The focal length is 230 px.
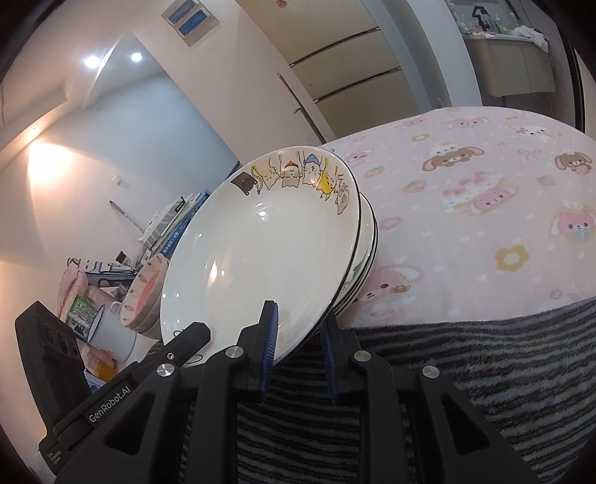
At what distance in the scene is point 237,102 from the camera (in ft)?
4.688

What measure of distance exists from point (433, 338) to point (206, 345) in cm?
16.8

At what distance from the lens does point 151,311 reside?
22.9cm

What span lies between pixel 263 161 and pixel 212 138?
147.00 inches

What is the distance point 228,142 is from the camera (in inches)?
67.91

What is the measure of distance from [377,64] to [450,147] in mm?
958

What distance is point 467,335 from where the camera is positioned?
0.101m

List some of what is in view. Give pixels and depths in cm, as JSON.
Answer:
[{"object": "pink cartoon tablecloth", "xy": [465, 223], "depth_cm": 17.1}]

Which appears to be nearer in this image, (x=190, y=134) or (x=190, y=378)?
(x=190, y=378)

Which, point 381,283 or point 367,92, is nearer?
point 381,283

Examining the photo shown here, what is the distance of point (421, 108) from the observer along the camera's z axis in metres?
1.264

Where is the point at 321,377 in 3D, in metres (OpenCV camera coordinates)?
(0.016, 0.089, 0.144)

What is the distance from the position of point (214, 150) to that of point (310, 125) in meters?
2.472

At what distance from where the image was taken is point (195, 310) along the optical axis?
7.54 inches

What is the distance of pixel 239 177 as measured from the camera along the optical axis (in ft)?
0.712

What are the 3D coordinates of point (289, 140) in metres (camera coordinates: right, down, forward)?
(-0.072, -0.851, 1.616)

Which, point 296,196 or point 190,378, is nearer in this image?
point 190,378

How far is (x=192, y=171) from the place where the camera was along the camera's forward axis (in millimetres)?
2790
